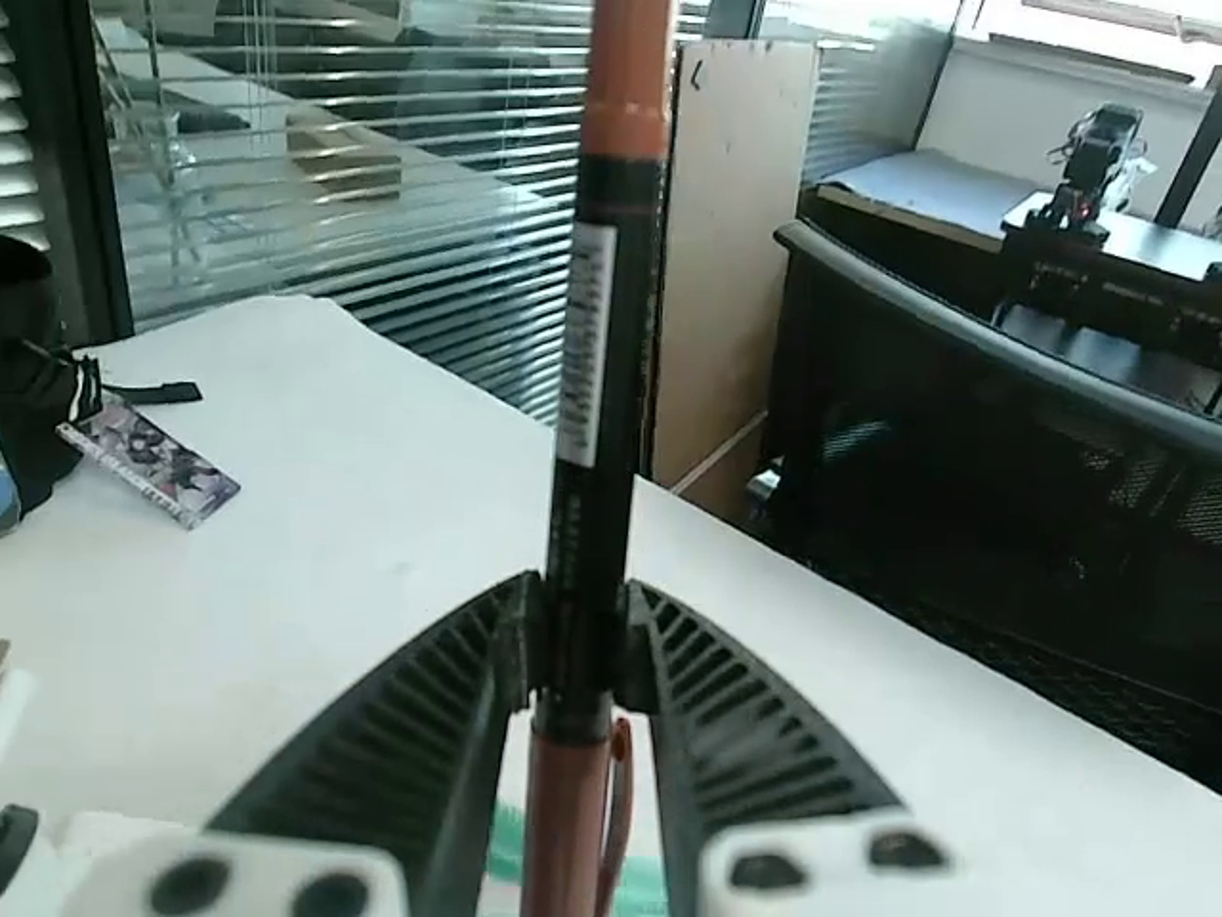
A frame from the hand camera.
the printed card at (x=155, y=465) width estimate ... 3.8 cm
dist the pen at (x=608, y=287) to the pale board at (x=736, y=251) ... 127.9 cm
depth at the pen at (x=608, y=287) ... 11.8 cm
